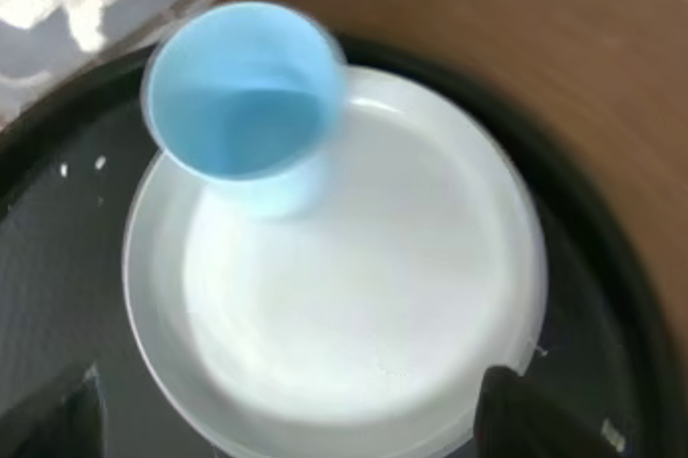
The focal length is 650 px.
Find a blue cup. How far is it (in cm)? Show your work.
Position in the image: (247, 74)
Edges: (220, 192), (266, 2)
Size in the image = √((266 - 220)² + (192 - 2)²) = 195 px
Actual size ≈ 8.1 cm
Depth = focal length × actual size / size in the image = 650 × 8.1 / 195 = 27.0 cm
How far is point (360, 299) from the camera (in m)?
0.306
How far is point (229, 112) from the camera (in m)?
0.289
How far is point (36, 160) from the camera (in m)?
0.347
